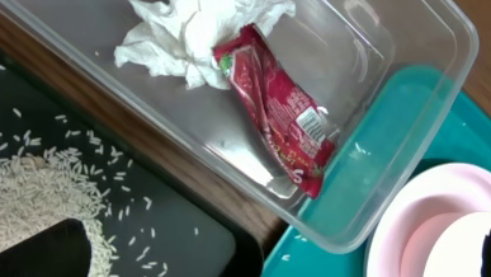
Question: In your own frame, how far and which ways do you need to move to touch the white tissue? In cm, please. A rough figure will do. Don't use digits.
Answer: left: five centimetres; up: one centimetre; forward: twenty centimetres

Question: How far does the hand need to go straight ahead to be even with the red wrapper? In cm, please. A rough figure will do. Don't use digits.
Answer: twenty centimetres

